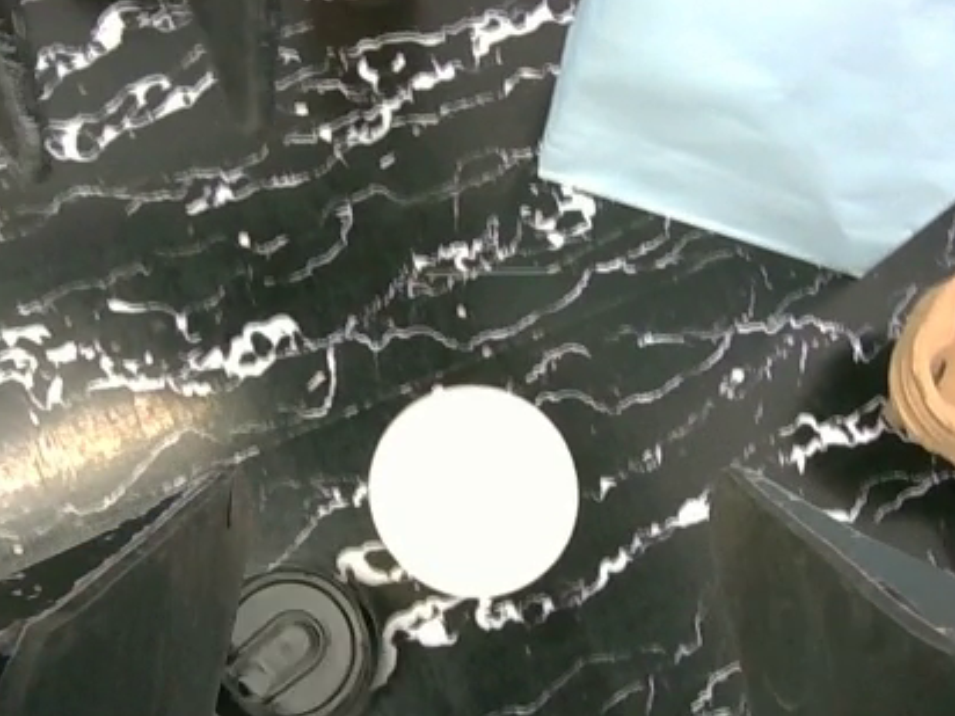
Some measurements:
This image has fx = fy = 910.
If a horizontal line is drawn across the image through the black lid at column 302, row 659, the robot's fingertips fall above it.
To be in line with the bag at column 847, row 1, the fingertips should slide 14.6 cm right.
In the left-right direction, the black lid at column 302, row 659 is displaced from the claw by 8.8 cm left.
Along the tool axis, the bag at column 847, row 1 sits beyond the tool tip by 26.4 cm.
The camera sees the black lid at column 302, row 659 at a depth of 43.7 cm.
